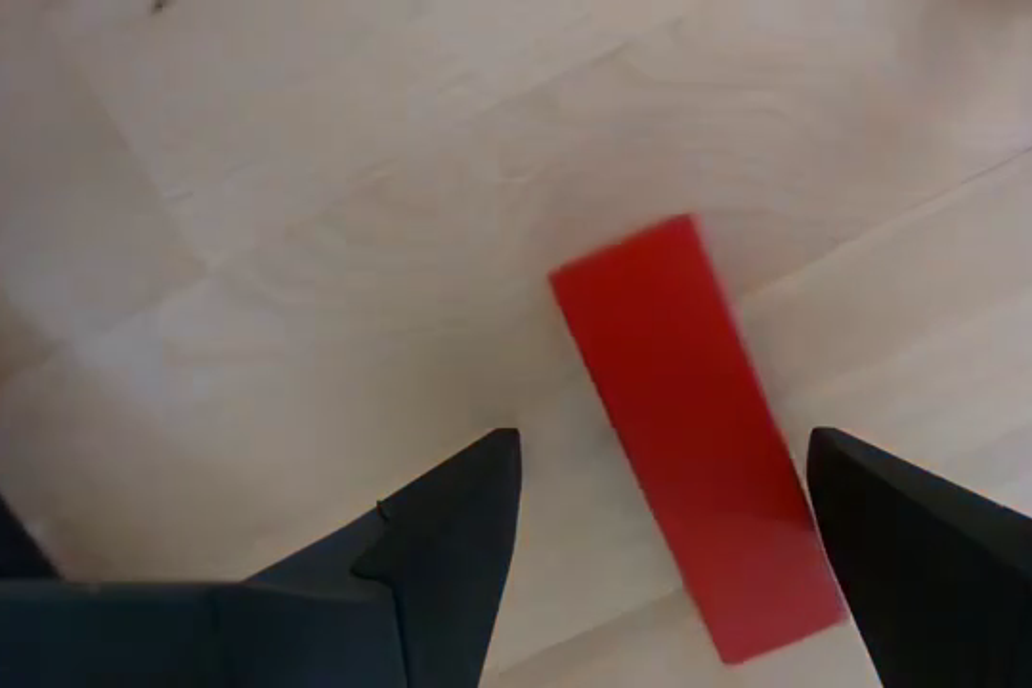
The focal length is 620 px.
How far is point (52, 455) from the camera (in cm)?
12.0
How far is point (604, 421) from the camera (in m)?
0.13
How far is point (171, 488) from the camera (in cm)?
12.5
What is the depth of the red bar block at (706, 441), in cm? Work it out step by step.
Actual size ≈ 2.6 cm
Edges: (636, 470), (770, 415)
Size in the image = √((770 - 636)² + (470 - 415)²) = 145 px
Distance from the camera = focal length × actual size / size in the image = 620 × 2.6 / 145 = 11.1 cm
